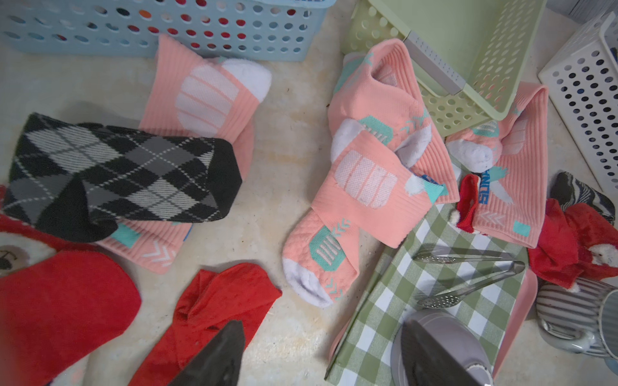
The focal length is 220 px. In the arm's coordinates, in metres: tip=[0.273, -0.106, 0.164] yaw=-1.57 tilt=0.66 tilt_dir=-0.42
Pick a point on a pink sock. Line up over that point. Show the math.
Pink sock: at (200, 93)
Where the gripper would land: (274, 270)
Gap right in the picture ≈ -0.073 m
Gap up in the picture ≈ 0.153 m
Picture right, in the arm's axes = (cos(yaw), sin(yaw)) = (cos(-1.57), sin(-1.57)) = (0.001, -1.000)
Picture up, in the arm's axes = (-sin(yaw), cos(yaw)) = (1.000, 0.001)
Move = gap right · picture right + gap up · picture up = -0.073 · (0.001, -1.000) + 0.153 · (1.000, 0.001) = (0.153, 0.073) m
Target = tip + move = (0.273, -0.106) + (0.153, 0.073) = (0.426, -0.033) m
Distance to move = √(0.153² + 0.073²) = 0.170 m
Lined up before the move (within 0.02 m)? 0.170 ≥ 0.02, so no
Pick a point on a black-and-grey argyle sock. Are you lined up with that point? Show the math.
Black-and-grey argyle sock: at (117, 167)
Where the gripper would land: (274, 270)
Gap right in the picture ≈ -0.135 m
Gap up in the picture ≈ 0.091 m
Picture right, in the arm's axes = (cos(yaw), sin(yaw)) = (cos(-1.57), sin(-1.57)) = (0.001, -1.000)
Picture up, in the arm's axes = (-sin(yaw), cos(yaw)) = (1.000, 0.001)
Move = gap right · picture right + gap up · picture up = -0.135 · (0.001, -1.000) + 0.091 · (1.000, 0.001) = (0.091, 0.135) m
Target = tip + move = (0.273, -0.106) + (0.091, 0.135) = (0.364, 0.029) m
Distance to move = √(0.091² + 0.135²) = 0.163 m
Lined up (within 0.02 m)? 0.163 ≥ 0.02, so no
